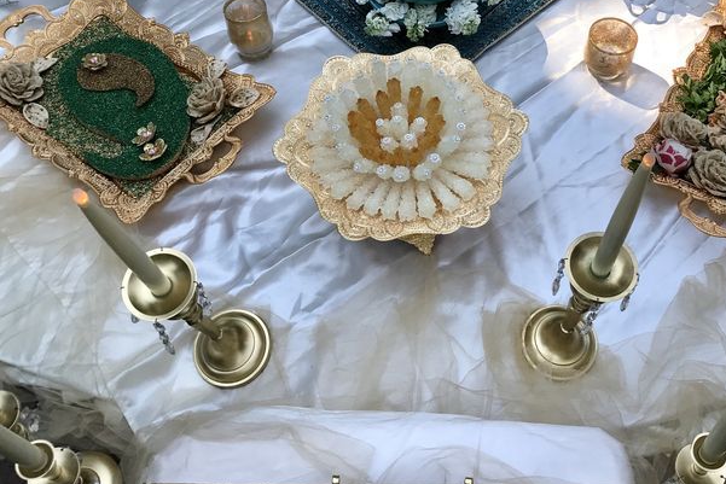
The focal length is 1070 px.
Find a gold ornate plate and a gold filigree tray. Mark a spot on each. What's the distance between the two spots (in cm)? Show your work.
Gold ornate plate: pixel (395, 227), depth ≈ 131.9 cm
Gold filigree tray: pixel (366, 135), depth ≈ 133.0 cm
Gap across the image ≈ 11.9 cm
Depth gap = 133.0 - 131.9 = 1.1 cm
Distance = sqrt(gap across the image^2 + depth gap^2) = sqrt(11.9^2 + 1.1^2) = 12.0 cm
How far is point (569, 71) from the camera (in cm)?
157.3
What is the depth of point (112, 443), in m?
1.31
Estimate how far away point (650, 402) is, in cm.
127.6
